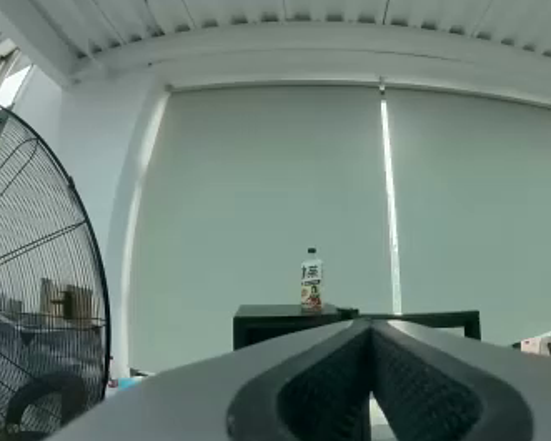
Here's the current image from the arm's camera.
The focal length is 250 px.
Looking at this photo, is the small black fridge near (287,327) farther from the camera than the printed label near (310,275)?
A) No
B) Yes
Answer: A
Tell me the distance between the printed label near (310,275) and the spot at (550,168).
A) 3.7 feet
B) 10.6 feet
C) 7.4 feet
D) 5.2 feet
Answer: C
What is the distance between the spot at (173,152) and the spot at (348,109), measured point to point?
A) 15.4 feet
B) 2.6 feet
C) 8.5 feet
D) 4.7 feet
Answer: D
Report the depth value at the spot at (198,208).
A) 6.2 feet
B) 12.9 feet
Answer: A
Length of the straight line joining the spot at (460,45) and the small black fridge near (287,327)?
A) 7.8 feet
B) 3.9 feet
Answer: A
